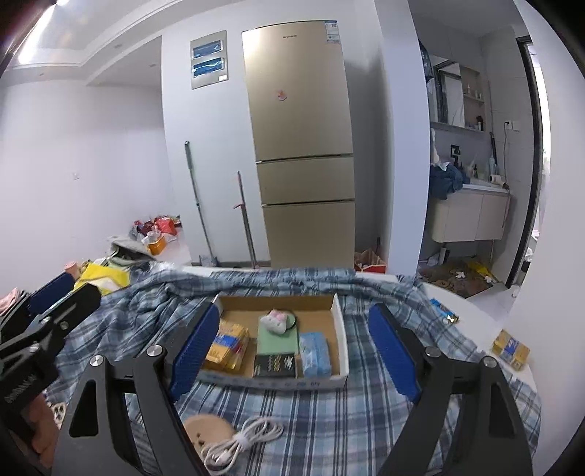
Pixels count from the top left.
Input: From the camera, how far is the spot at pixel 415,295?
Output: Approximately 0.37 m.
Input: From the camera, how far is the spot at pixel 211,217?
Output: Approximately 1.87 m.
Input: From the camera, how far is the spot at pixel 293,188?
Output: Approximately 1.20 m.
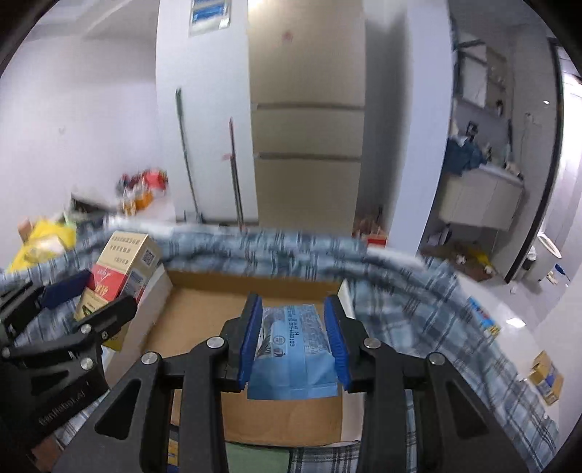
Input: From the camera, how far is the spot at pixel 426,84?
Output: Approximately 0.74 m.
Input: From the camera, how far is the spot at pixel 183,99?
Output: Approximately 1.29 m.
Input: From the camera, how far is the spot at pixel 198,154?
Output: Approximately 1.54 m.
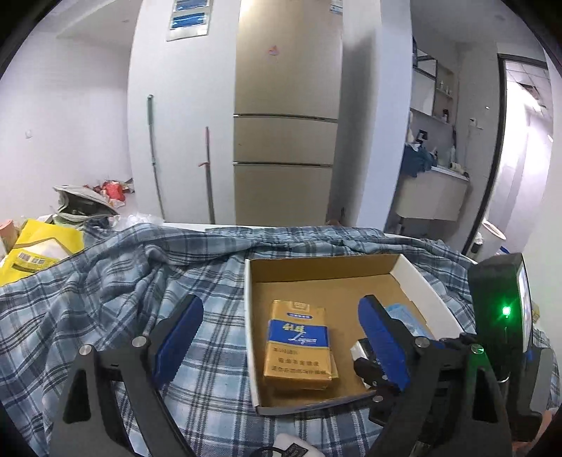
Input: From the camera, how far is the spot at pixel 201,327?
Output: Approximately 0.22 m.
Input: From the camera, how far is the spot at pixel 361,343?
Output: Approximately 0.18 m.
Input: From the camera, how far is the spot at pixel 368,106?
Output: Approximately 1.07 m.
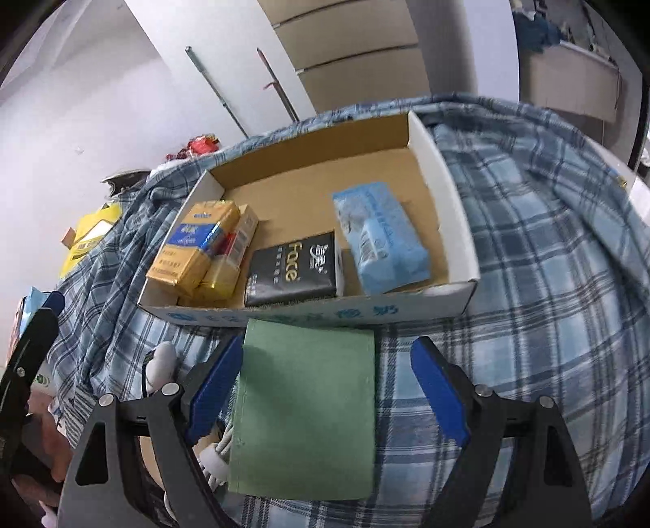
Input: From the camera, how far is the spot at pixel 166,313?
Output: Approximately 0.16 m.
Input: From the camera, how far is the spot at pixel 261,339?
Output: Approximately 0.12 m.
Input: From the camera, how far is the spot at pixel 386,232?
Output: Approximately 0.14 m.
